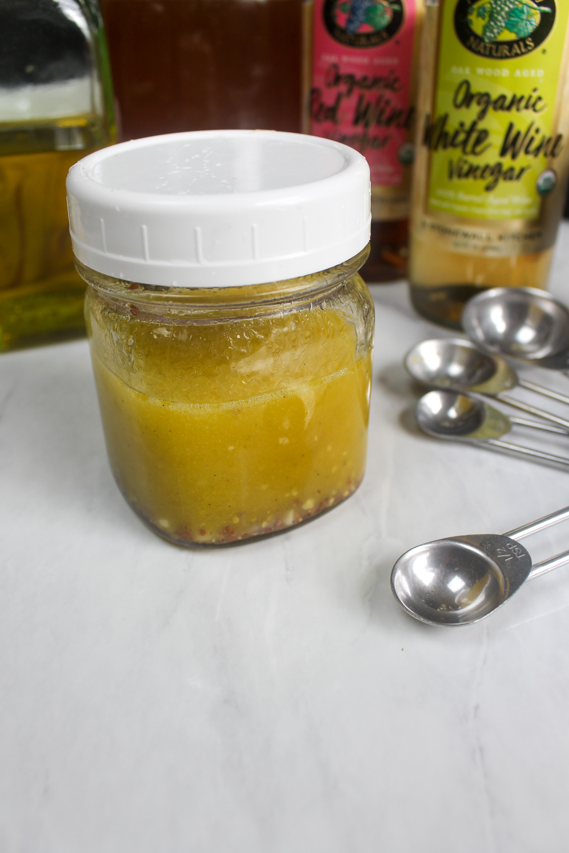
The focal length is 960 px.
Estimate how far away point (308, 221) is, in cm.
22.0
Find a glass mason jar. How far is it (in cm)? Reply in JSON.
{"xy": [234, 357], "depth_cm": 23.3}
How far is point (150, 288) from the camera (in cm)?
22.2
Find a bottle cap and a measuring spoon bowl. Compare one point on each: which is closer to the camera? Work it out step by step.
Bottle cap: at (220, 207), depth ~ 21.2 cm
Measuring spoon bowl: at (459, 578), depth ~ 24.3 cm
Compare the depths: 21.2 < 24.3
Closer: bottle cap
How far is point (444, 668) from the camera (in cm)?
22.8
